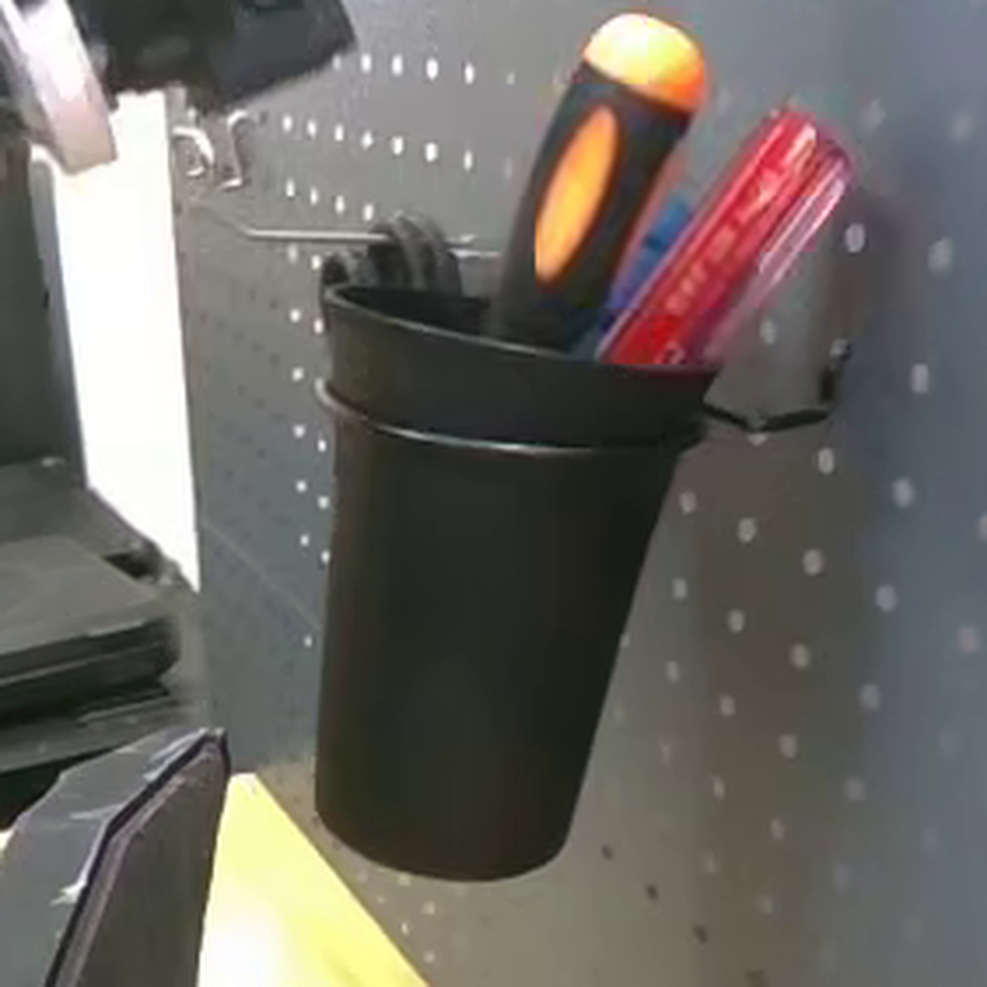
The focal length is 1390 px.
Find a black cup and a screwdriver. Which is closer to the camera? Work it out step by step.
Black cup: at (484, 551), depth: about 27.6 cm
Screwdriver: at (624, 113), depth: about 24.7 cm
Depths: 24.7 < 27.6
Closer: screwdriver
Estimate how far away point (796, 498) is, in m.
0.327
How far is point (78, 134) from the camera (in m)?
0.239
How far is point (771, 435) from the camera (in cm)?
33.1
